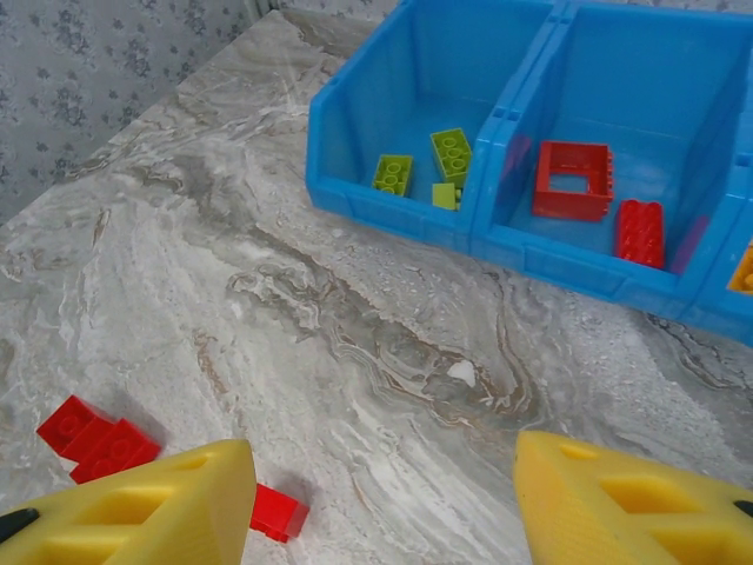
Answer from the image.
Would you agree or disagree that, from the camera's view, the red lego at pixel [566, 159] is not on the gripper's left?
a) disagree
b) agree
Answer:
b
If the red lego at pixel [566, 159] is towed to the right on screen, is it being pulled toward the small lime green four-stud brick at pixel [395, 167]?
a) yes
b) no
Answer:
b
